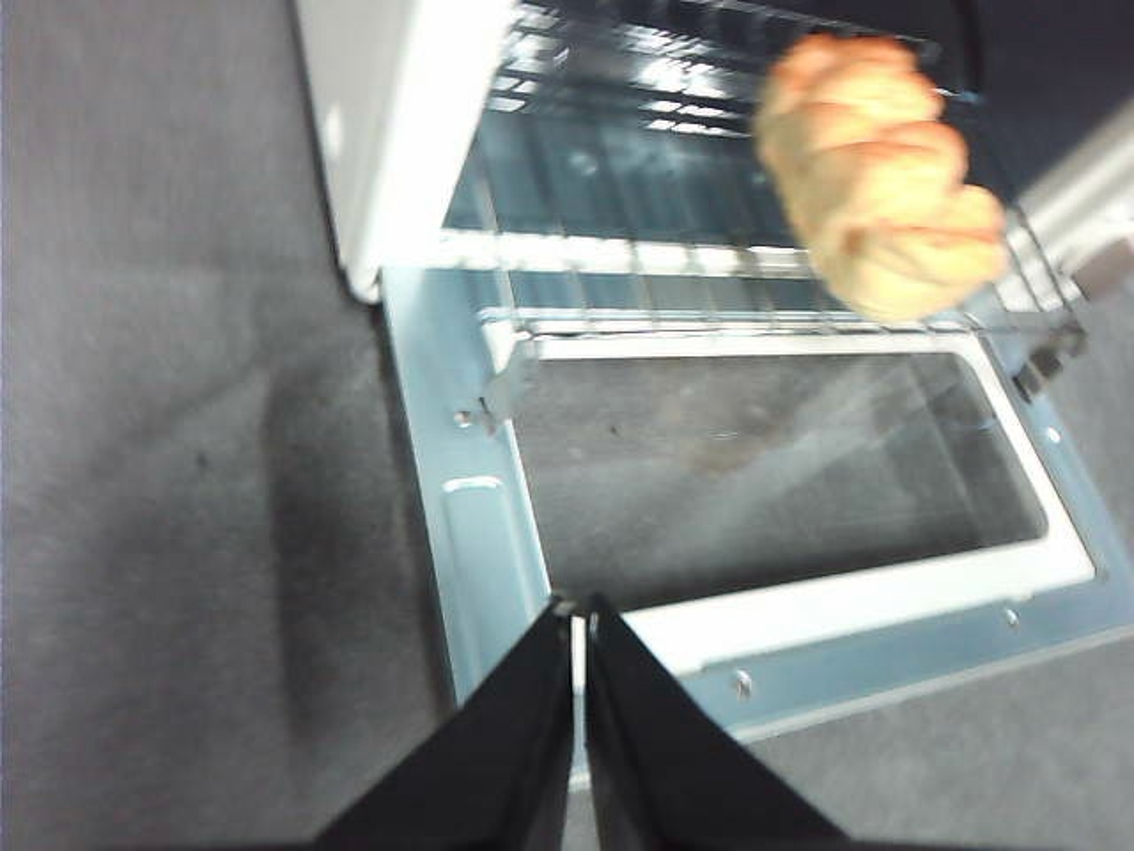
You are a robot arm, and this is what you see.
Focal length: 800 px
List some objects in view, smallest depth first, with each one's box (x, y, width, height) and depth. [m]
braided bread loaf: [753, 34, 252, 287], 0.258 m
white toaster oven: [298, 0, 836, 736], 0.332 m

